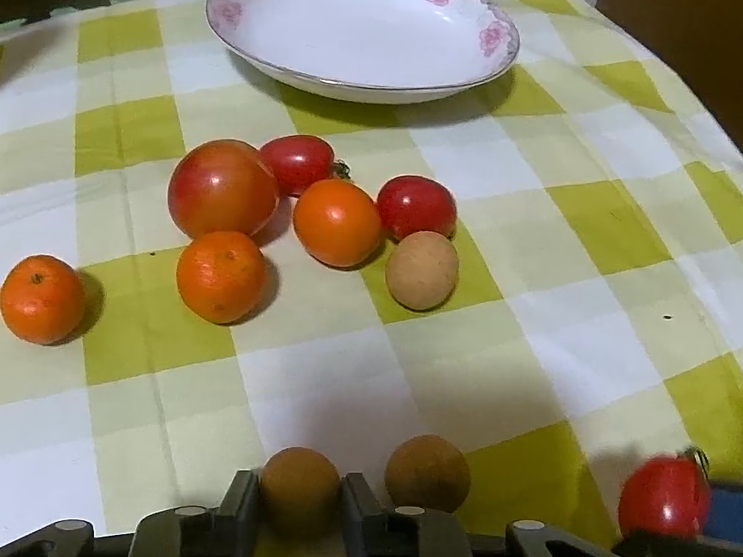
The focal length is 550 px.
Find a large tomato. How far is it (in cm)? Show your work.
Pixel: (223, 188)
Edges: (167, 191), (278, 185)
Span in the image = sqrt((278 - 167)**2 + (191 - 185)**2) = 111 px
Actual span ~ 4.2 cm
Depth = focal length * actual span / span in the image = 550 * 4.2 / 111 = 20.8 cm
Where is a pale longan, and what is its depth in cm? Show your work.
Pixel: (421, 270)
Edges: (422, 232), (422, 312)
Span in the image = 312 - 232 = 80 px
Actual span ~ 3.0 cm
Depth = focal length * actual span / span in the image = 550 * 3.0 / 80 = 20.6 cm
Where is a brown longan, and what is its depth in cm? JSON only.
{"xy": [298, 489], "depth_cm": 14.7}
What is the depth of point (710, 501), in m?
0.119
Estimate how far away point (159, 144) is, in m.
0.249
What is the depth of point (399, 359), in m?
0.199
